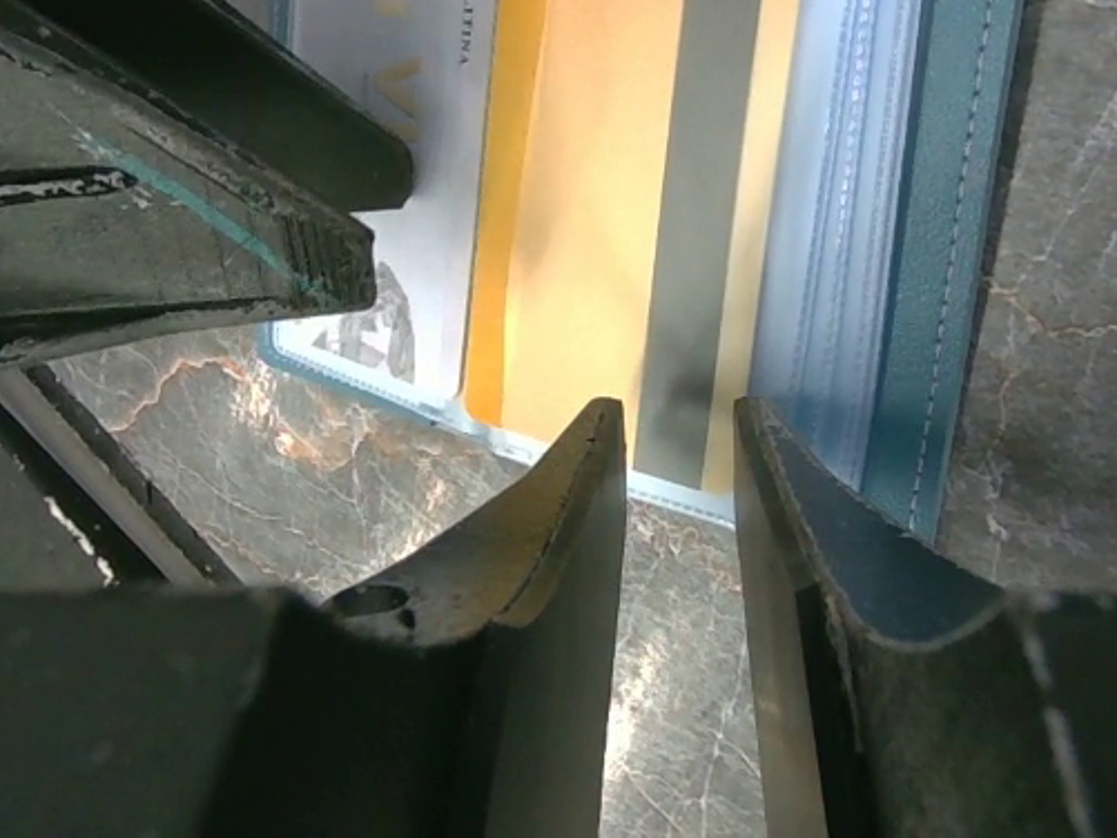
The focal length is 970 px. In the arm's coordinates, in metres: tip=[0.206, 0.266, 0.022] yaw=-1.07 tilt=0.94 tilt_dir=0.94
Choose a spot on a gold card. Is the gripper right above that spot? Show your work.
Gold card: pixel (607, 192)
Spot straight below the gripper: (708, 409)
Offset right in the picture: about -0.016 m
Offset up in the picture: about 0.035 m
Picture right, in the arm's axes = (cos(yaw), sin(yaw)) = (cos(-1.07), sin(-1.07)) = (0.480, -0.877)
Picture up, in the arm's axes = (-sin(yaw), cos(yaw)) = (0.877, 0.480)
Move = offset right * picture right + offset up * picture up = -0.016 * (0.480, -0.877) + 0.035 * (0.877, 0.480) = (0.023, 0.031) m
Goal = tip + move = (0.206, 0.266) + (0.023, 0.031) = (0.229, 0.297) m
Length of the move = sqrt(0.023^2 + 0.031^2) = 0.039 m
Lined up (within 0.02 m)? 0.039 >= 0.02, so no
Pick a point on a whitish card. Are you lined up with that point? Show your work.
Whitish card: pixel (406, 103)
Spot straight below the gripper: (708, 409)
Offset right in the picture: about -0.063 m
Offset up in the picture: about 0.053 m
Picture right, in the arm's axes = (cos(yaw), sin(yaw)) = (cos(-1.07), sin(-1.07)) = (0.480, -0.877)
Picture up, in the arm's axes = (-sin(yaw), cos(yaw)) = (0.877, 0.480)
Move = offset right * picture right + offset up * picture up = -0.063 * (0.480, -0.877) + 0.053 * (0.877, 0.480) = (0.016, 0.081) m
Goal = tip + move = (0.206, 0.266) + (0.016, 0.081) = (0.222, 0.347) m
Length of the move = sqrt(0.016^2 + 0.081^2) = 0.083 m
Lined up (within 0.02 m)? 0.083 >= 0.02, so no
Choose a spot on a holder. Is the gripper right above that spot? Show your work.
Holder: pixel (964, 170)
Spot straight below the gripper: (708, 409)
Offset right in the picture: about 0.040 m
Offset up in the picture: about 0.036 m
Picture right, in the arm's axes = (cos(yaw), sin(yaw)) = (cos(-1.07), sin(-1.07)) = (0.480, -0.877)
Picture up, in the arm's axes = (-sin(yaw), cos(yaw)) = (0.877, 0.480)
Move = offset right * picture right + offset up * picture up = 0.040 * (0.480, -0.877) + 0.036 * (0.877, 0.480) = (0.051, -0.018) m
Goal = tip + move = (0.206, 0.266) + (0.051, -0.018) = (0.257, 0.248) m
Length of the move = sqrt(0.051^2 + (-0.018)^2) = 0.054 m
Lined up (within 0.02 m)? 0.054 >= 0.02, so no
